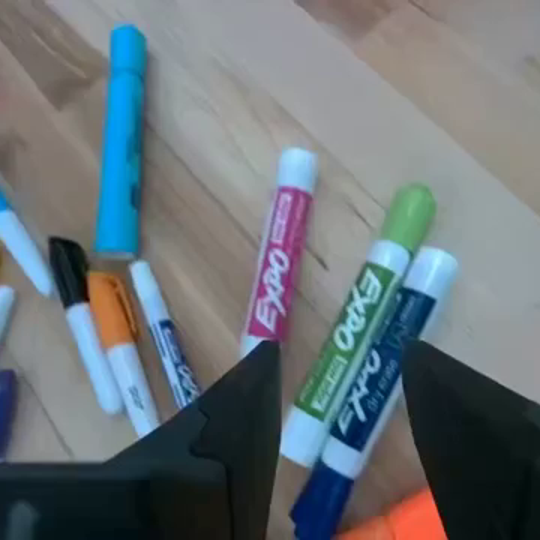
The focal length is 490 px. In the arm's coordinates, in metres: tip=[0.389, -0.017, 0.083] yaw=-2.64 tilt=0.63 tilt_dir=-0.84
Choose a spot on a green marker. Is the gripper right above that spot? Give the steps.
Green marker: pixel (408, 218)
Where the gripper would land: (358, 372)
Error right in the image: about 0.022 m
Error up in the image: about 0.062 m
Image right, in the arm's axes = (cos(yaw), sin(yaw)) = (cos(-2.64), sin(-2.64)) = (-0.877, -0.481)
Image up, in the arm's axes = (-sin(yaw), cos(yaw)) = (0.481, -0.877)
Move = error right * image right + error up * image up = 0.022 * (-0.877, -0.481) + 0.062 * (0.481, -0.877) = (0.011, -0.065) m
Target = tip + move = (0.389, -0.017) + (0.011, -0.065) = (0.400, -0.082) m
Distance to move = sqrt(0.011^2 + (-0.065)^2) = 0.066 m
Lined up (within 0.02 m)? 0.066 >= 0.02, so no
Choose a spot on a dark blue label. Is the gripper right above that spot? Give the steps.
Dark blue label: pixel (378, 375)
Where the gripper would land: (358, 372)
Error right in the image: about 0.008 m
Error up in the image: about -0.001 m
Image right, in the arm's axes = (cos(yaw), sin(yaw)) = (cos(-2.64), sin(-2.64)) = (-0.877, -0.481)
Image up, in the arm's axes = (-sin(yaw), cos(yaw)) = (0.481, -0.877)
Move = error right * image right + error up * image up = 0.008 * (-0.877, -0.481) + (-0.001) * (0.481, -0.877) = (-0.007, -0.003) m
Target = tip + move = (0.389, -0.017) + (-0.007, -0.003) = (0.382, -0.020) m
Distance to move = sqrt((-0.007)^2 + (-0.003)^2) = 0.008 m
Lined up (within 0.02 m)? 0.008 < 0.02, so yes
